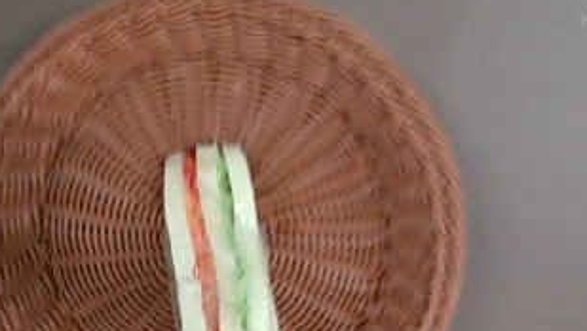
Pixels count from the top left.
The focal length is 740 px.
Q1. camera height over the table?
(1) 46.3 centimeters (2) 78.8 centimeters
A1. (1) 46.3 centimeters

